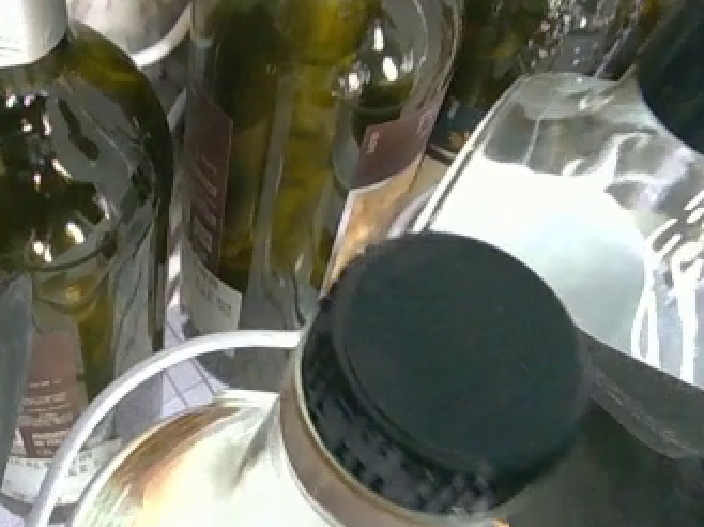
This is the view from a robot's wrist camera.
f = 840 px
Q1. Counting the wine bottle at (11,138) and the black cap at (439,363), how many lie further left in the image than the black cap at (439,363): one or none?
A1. one

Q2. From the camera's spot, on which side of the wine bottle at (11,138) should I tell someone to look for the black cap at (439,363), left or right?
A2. right

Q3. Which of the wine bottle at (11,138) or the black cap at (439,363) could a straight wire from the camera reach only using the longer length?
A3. the wine bottle

